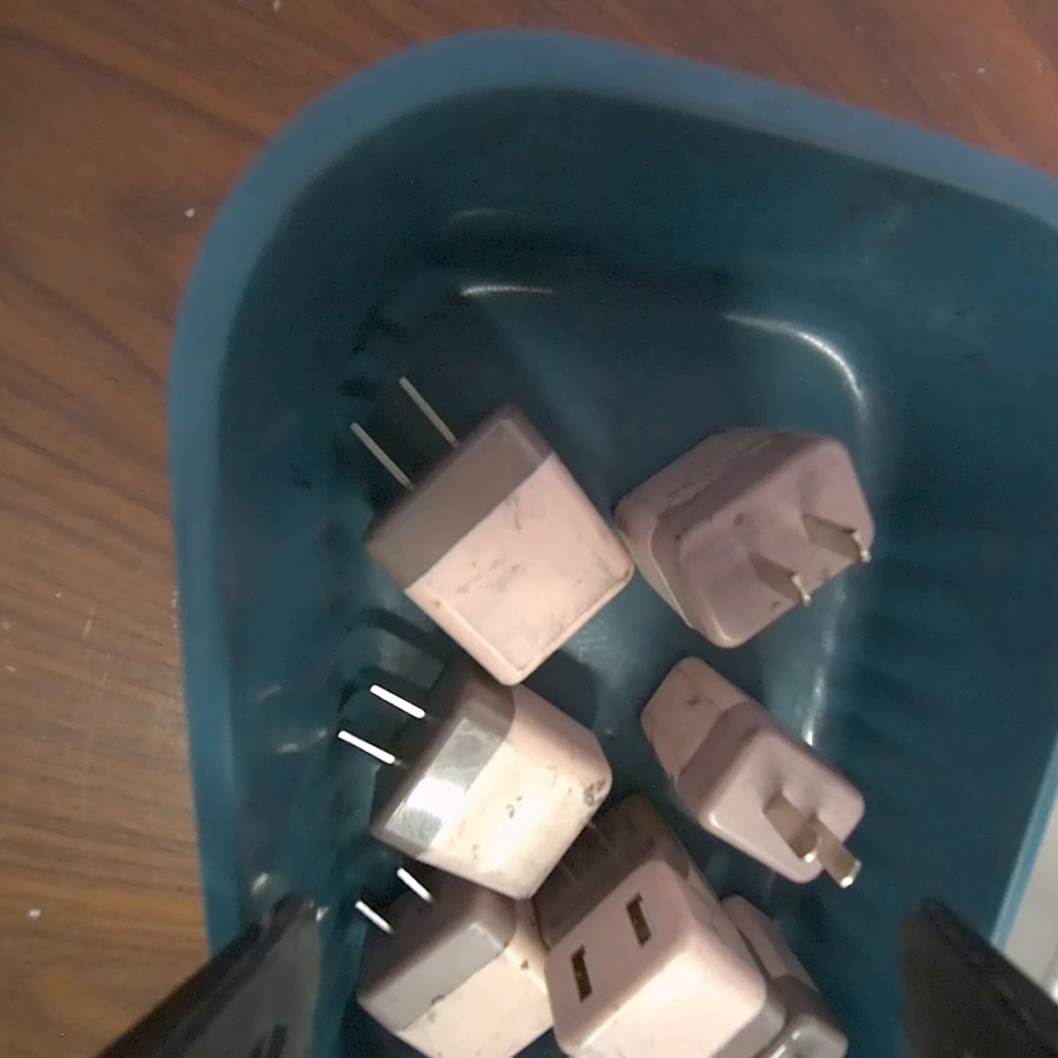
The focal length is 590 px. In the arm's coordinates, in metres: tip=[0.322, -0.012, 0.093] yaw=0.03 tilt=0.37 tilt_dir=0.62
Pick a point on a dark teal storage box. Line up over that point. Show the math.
Dark teal storage box: pixel (638, 244)
Going straight down, the gripper lands at: (541, 732)
Gap right in the image ≈ 0.025 m
Gap up in the image ≈ 0.098 m
Image right, in the arm's axes = (cos(yaw), sin(yaw)) = (cos(0.03), sin(0.03)) = (1.000, 0.030)
Image up, in the arm's axes = (-sin(yaw), cos(yaw)) = (-0.030, 1.000)
Move = gap right × image right + gap up × image up = 0.025 × (1.000, 0.030) + 0.098 × (-0.030, 1.000) = (0.022, 0.099) m
Target = tip + move = (0.322, -0.012) + (0.022, 0.099) = (0.344, 0.087) m
Distance to move = √(0.022² + 0.099²) = 0.101 m
Already lined up (within 0.02 m)? 0.101 ≥ 0.02, so no
